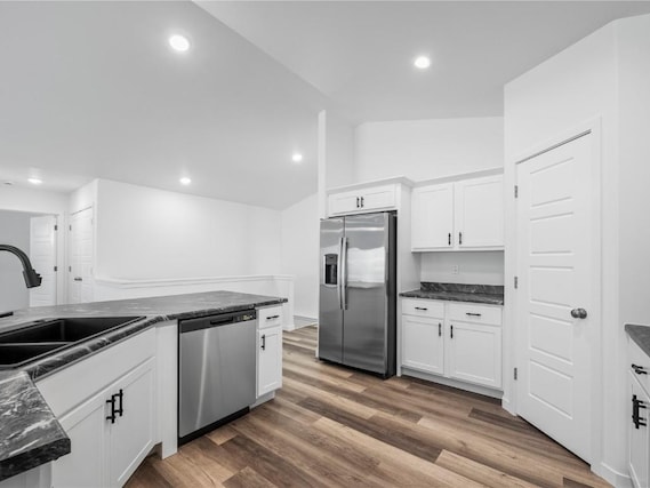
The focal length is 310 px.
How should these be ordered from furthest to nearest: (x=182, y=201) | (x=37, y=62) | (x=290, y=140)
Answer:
(x=182, y=201) → (x=290, y=140) → (x=37, y=62)

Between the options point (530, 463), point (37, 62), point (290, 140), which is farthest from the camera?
point (290, 140)

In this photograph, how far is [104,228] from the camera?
15.7 ft

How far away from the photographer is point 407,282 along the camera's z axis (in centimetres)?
351

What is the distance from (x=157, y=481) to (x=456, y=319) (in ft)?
8.55

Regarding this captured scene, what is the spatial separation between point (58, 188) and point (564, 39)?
23.2ft

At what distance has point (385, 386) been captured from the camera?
10.1 ft

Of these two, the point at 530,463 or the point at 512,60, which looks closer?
the point at 530,463

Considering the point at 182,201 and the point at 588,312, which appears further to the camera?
the point at 182,201

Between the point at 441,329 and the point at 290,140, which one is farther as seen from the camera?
the point at 290,140

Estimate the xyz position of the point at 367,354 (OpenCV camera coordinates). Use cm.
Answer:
(46, 120, 337)

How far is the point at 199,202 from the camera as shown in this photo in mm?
6061

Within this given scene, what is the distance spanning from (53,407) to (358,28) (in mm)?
2701

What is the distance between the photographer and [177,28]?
263 centimetres

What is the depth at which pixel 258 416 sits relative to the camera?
2488mm

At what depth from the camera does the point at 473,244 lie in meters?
3.12

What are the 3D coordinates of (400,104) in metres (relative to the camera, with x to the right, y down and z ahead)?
(0.83, -1.53, 3.40)

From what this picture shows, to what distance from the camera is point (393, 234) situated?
11.1 ft

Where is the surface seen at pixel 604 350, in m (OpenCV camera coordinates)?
(1.67, 0.63, 1.83)

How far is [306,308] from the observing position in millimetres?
6404

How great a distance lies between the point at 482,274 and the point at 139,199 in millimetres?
5256

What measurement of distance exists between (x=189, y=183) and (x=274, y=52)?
3374mm

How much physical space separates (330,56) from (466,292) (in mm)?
2730
